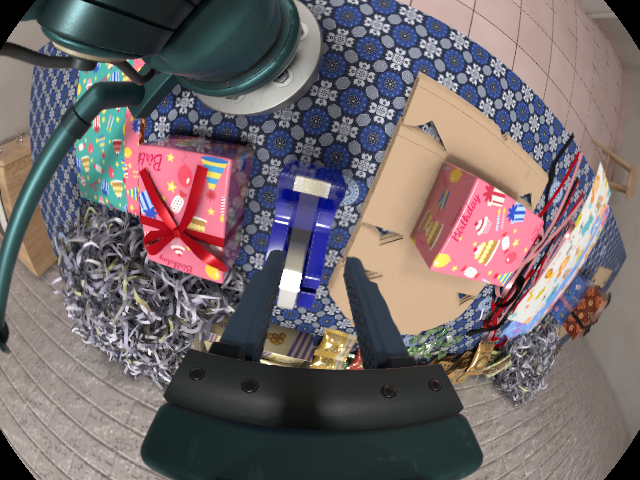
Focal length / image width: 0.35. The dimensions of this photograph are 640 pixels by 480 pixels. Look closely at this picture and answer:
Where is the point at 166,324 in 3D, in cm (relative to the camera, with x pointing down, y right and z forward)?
(14.4, -26.2, 30.1)

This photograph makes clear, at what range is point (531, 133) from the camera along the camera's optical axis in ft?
0.696

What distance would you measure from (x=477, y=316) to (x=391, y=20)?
0.587 metres

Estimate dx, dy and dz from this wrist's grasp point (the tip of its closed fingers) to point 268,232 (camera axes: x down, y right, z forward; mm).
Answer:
(-28, -69, 146)

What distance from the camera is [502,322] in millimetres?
432

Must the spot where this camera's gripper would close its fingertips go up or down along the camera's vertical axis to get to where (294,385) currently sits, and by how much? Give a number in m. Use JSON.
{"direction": "down", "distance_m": 0.020}

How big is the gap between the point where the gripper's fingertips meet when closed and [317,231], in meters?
0.088

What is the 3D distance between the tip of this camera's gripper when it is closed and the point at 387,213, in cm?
16.0

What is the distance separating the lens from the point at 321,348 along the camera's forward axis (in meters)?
0.419

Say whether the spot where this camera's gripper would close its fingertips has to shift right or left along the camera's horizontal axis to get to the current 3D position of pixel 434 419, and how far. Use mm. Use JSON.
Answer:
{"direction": "right", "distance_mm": 33}

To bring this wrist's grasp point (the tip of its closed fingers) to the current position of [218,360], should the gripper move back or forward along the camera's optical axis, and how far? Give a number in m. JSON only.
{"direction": "back", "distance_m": 0.114}

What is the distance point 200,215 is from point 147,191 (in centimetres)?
7.3

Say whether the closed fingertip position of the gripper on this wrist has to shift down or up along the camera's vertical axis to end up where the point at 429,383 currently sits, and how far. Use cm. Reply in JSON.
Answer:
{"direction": "down", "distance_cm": 2.4}

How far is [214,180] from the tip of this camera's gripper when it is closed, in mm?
127

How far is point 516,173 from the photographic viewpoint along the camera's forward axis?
0.794 feet

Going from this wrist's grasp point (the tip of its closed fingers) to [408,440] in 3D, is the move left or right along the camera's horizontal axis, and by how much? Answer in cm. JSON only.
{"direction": "right", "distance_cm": 2.4}

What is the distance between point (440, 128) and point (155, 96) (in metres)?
0.316

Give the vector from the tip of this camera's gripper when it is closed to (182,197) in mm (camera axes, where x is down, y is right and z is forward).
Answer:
(-63, -142, 36)

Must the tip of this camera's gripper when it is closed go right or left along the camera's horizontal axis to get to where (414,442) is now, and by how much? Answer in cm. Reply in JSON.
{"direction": "right", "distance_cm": 2.5}

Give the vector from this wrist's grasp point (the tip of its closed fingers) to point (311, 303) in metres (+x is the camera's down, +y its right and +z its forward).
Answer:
(0.058, -0.006, 0.094)
